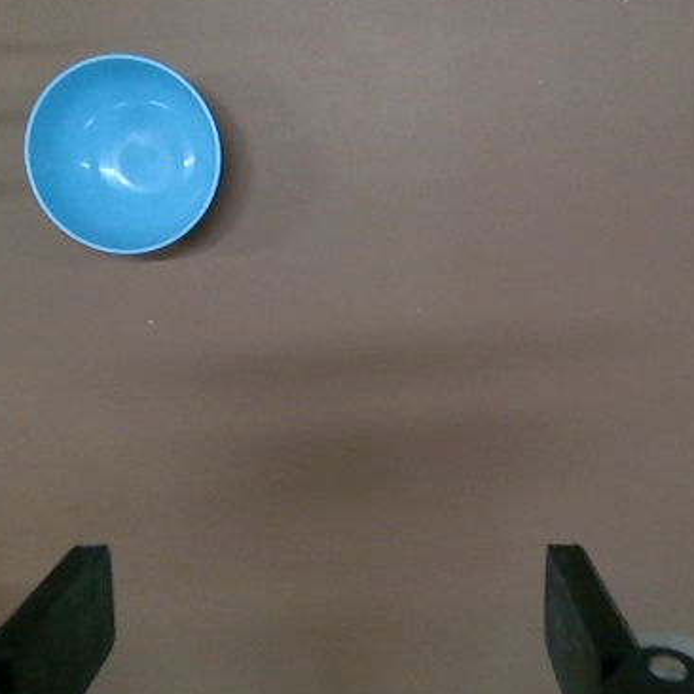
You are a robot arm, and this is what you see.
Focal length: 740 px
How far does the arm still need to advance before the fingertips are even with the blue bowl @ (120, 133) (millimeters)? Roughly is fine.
377
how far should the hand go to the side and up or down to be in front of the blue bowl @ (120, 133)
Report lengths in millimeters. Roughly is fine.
left by 176, up by 138
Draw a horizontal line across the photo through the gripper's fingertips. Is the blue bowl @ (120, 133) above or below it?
above
